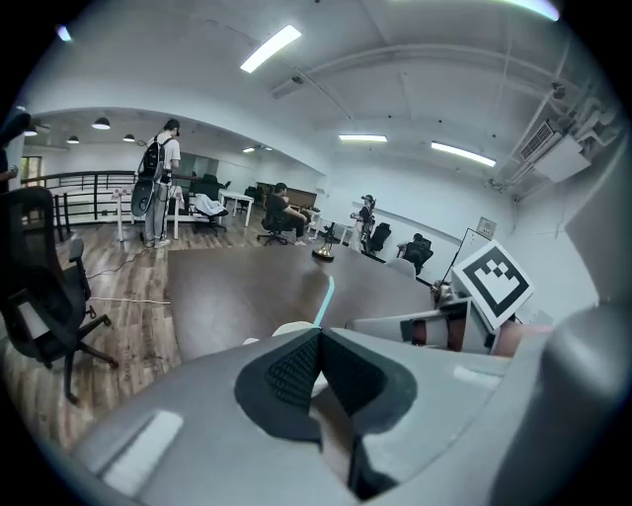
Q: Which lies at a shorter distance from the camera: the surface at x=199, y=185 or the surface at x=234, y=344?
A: surface at x=234, y=344
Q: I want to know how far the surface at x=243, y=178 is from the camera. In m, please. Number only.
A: 4.79
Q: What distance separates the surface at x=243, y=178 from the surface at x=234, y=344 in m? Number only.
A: 6.03
